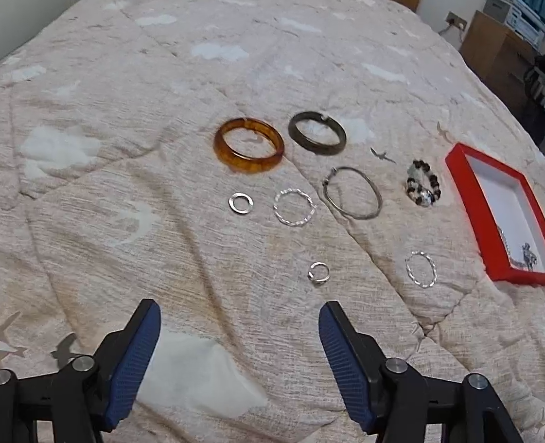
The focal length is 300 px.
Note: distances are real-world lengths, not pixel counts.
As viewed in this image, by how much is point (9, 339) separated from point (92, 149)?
0.206 m

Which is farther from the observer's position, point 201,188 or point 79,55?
point 79,55

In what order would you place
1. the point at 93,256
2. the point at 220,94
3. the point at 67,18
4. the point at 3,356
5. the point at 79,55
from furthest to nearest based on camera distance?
the point at 67,18 > the point at 79,55 > the point at 220,94 > the point at 93,256 > the point at 3,356

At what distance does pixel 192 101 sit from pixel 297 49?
0.317m

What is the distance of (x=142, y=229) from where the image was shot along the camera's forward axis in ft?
0.781

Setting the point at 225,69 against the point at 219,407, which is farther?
the point at 225,69

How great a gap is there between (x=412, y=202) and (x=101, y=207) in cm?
32.9

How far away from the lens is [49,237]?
0.209 metres

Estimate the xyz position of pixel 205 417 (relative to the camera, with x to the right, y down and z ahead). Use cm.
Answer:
(-4.1, 13.1, 16.5)

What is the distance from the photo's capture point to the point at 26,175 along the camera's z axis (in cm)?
23.5

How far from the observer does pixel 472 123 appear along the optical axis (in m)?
0.556

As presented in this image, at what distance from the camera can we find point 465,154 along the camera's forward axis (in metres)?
0.387

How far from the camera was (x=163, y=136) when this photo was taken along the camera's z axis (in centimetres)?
29.4

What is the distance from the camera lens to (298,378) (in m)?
0.201

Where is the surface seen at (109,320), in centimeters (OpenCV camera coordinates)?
(-11.9, 7.4, 19.0)

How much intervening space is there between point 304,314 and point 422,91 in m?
0.605

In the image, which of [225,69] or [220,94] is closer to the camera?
[220,94]

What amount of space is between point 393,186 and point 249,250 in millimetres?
191

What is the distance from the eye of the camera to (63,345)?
0.167 m

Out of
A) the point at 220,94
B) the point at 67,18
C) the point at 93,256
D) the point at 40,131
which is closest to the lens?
the point at 93,256

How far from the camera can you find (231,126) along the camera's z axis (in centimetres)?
32.0

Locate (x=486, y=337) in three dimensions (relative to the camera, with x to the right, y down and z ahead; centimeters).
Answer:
(22.7, 11.6, 23.6)

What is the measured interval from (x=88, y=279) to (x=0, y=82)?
17.88 inches
